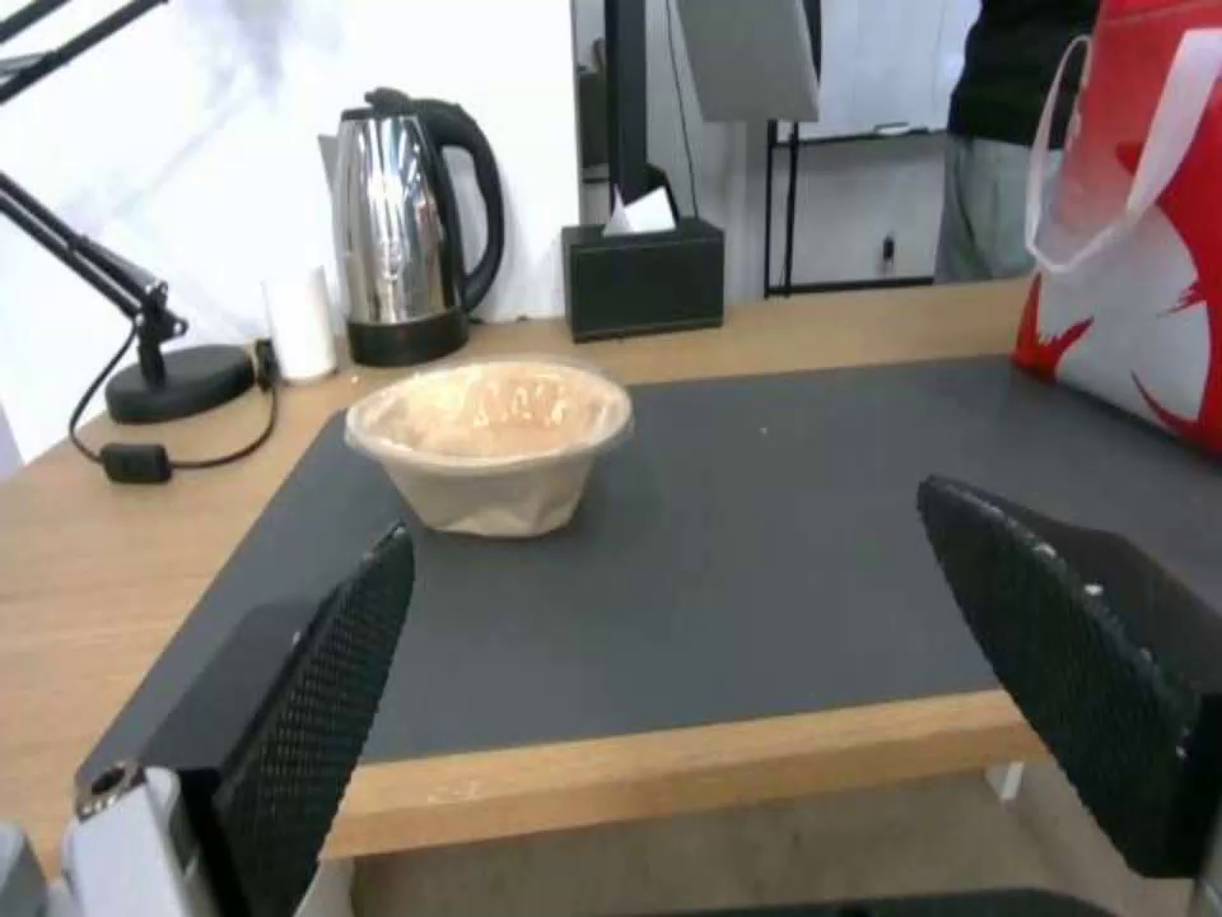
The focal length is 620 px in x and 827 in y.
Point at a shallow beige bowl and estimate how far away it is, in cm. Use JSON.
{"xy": [460, 422], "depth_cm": 48.3}
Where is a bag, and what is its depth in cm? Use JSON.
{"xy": [1122, 320], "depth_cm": 50.4}
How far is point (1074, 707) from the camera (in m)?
0.09
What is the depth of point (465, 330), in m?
0.80
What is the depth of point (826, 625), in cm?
35.3
